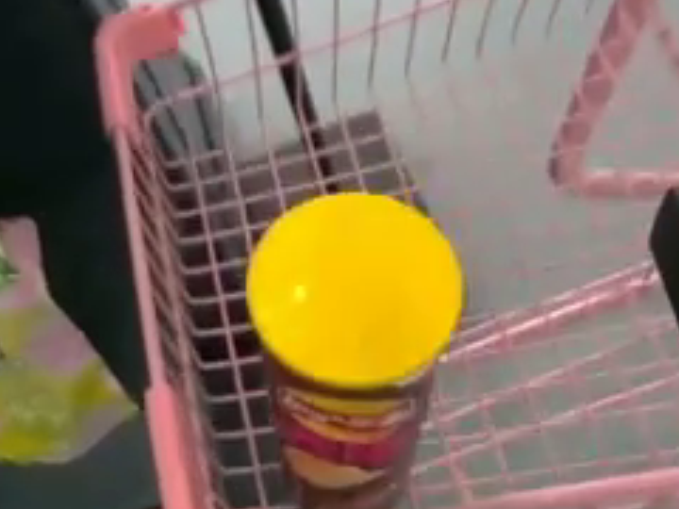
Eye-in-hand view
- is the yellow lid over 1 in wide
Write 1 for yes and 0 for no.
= 1
